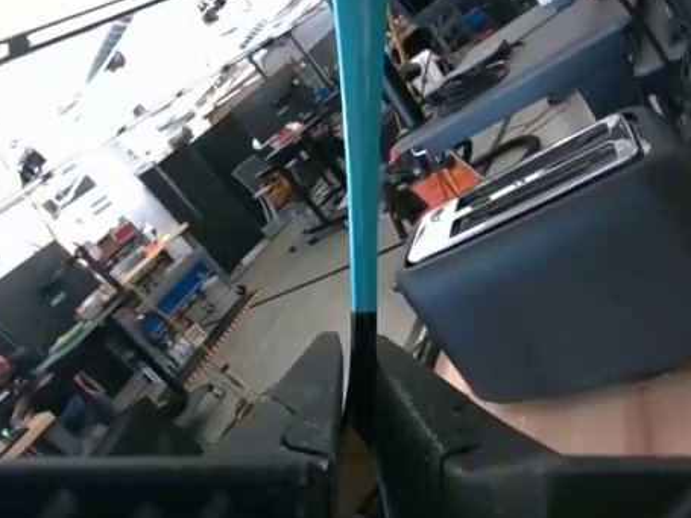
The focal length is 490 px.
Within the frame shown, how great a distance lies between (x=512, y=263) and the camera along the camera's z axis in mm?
392

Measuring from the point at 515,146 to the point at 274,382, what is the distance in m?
2.11

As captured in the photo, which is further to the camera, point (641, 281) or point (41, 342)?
point (41, 342)

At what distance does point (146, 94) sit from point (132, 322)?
8.401 feet

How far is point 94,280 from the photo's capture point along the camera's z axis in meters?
3.25

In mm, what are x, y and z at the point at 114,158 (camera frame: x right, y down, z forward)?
(-2206, -957, 4541)

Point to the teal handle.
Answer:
(353, 158)

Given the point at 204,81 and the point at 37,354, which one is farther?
the point at 204,81

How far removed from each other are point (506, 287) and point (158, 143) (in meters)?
4.94

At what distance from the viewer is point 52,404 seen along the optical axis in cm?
262.7

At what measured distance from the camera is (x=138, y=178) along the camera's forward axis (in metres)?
4.66

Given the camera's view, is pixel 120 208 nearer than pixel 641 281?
No

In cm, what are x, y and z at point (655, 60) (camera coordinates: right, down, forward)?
(43.8, -28.2, 73.4)

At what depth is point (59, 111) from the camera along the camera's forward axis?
431.1 centimetres

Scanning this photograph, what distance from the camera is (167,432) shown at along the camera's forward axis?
2368 millimetres

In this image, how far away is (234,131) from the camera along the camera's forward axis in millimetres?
5034

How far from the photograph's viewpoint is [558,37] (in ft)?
2.87

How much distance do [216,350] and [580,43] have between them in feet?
12.20
